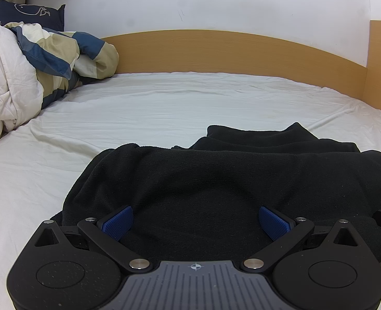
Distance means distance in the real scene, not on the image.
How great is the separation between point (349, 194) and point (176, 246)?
0.16m

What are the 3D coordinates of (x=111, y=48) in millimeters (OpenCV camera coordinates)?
(-373, -495, 758)

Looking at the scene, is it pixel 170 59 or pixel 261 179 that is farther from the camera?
pixel 170 59

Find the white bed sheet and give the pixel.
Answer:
(146,115)

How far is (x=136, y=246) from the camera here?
13.0 centimetres

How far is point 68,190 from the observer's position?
19.9 centimetres

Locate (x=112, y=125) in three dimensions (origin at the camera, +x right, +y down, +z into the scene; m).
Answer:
(-0.154, -0.058, 0.362)

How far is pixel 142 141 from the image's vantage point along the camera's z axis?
0.31m

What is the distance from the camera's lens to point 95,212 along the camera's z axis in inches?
5.62

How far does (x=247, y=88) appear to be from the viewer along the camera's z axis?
2.078 feet

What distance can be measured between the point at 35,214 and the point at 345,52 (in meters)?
1.36

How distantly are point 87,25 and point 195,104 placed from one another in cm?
92.5

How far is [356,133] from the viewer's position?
0.36 meters

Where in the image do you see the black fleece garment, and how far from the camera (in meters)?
[218, 178], 0.156 meters

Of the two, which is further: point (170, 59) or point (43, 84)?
point (170, 59)

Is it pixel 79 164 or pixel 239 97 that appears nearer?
pixel 79 164

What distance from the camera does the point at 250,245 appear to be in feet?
0.41

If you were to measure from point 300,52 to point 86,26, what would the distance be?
3.833 ft

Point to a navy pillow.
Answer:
(31, 12)

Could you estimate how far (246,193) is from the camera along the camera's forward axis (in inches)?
6.00
